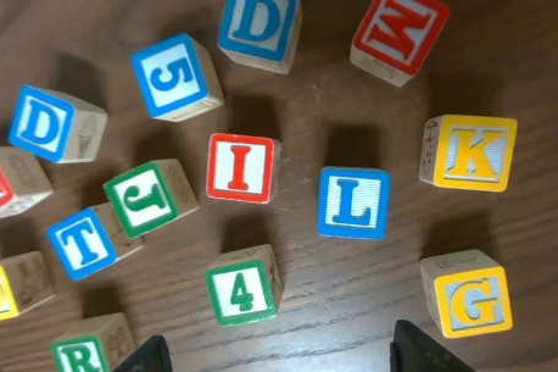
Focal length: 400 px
> Would the blue-lettered block @ column 353, row 188 have to move leftward in the image to sit directly above or below the red-bordered cube @ column 243, row 164?
Yes.
> Which way do you tap the wooden block @ column 464, row 279, right or left in this view, to close the gap between it and the red-bordered cube @ column 243, row 164?
Left.
> If the wrist rolled 180 degrees so the camera is upside down, would the blue-lettered block @ column 353, row 188 show up to the right or left of the wooden block @ column 464, row 279?
Right.
